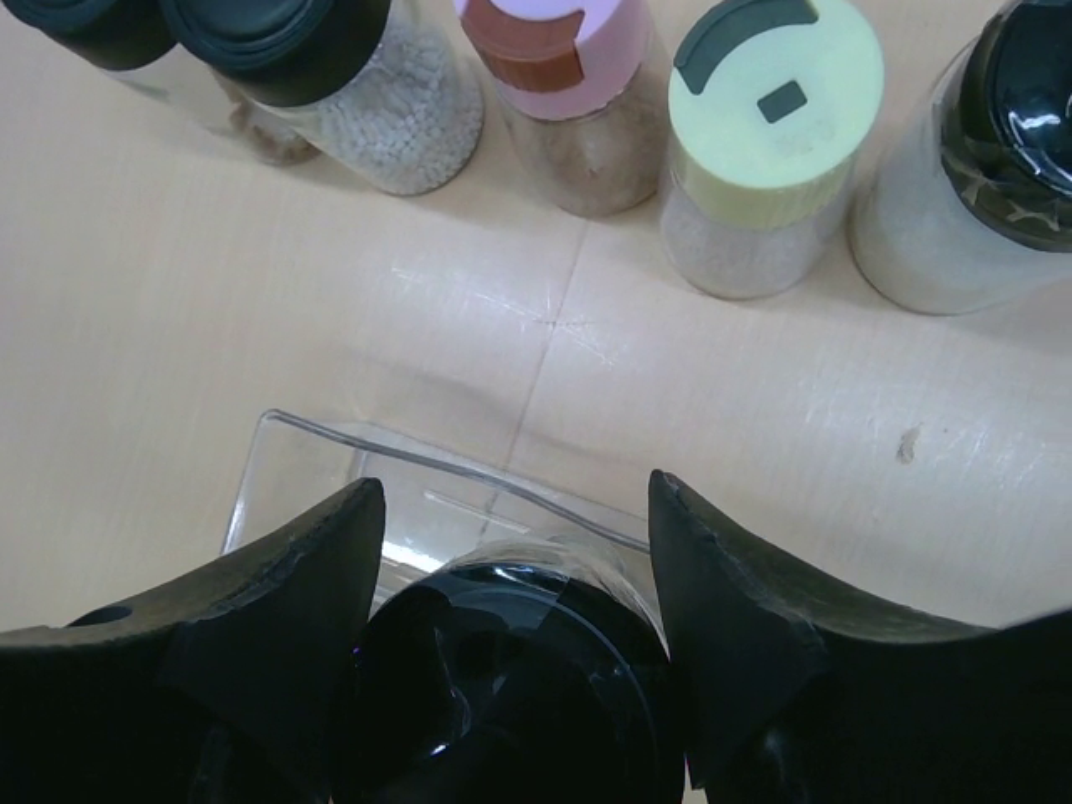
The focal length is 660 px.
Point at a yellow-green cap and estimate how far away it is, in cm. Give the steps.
Pixel: (776, 84)
Edges: (670, 114), (876, 114)
Size in the image = 876 - 670 = 206 px
Physical size ≈ 4.4 cm
Depth = focal length · physical size / size in the image = 660 · 4.4 / 206 = 14.1 cm
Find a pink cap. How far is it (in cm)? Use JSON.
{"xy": [560, 57], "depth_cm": 16.3}
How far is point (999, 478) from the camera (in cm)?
22.5
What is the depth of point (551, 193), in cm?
25.7
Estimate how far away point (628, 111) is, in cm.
19.7
